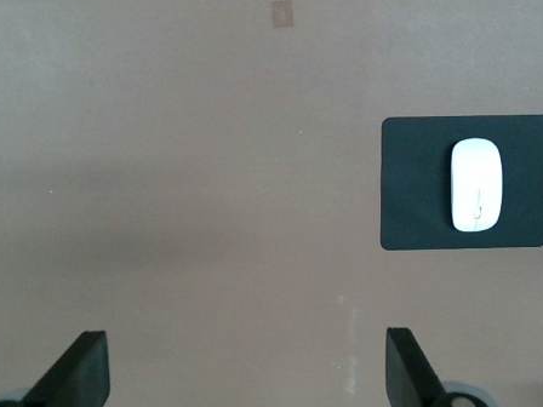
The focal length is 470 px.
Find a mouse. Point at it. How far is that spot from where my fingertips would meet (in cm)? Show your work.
Where the fingertips would meet: at (249, 337), depth: about 16.4 cm
Mouse: at (475, 160), depth: about 54.3 cm
Ahead = object depth - fingertip depth = 54.3 - 16.4 = 37.9 cm
Right of the fingertips: about 23.8 cm
Down from the fingertips: about -6.2 cm
Distance = sqrt(ahead^2 + right^2 + down^2) = sqrt(37.9^2 + 23.8^2 + (-6.2)^2) = 45.2 cm
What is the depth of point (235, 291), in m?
0.582
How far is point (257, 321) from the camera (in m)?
0.588
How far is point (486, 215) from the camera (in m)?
0.549
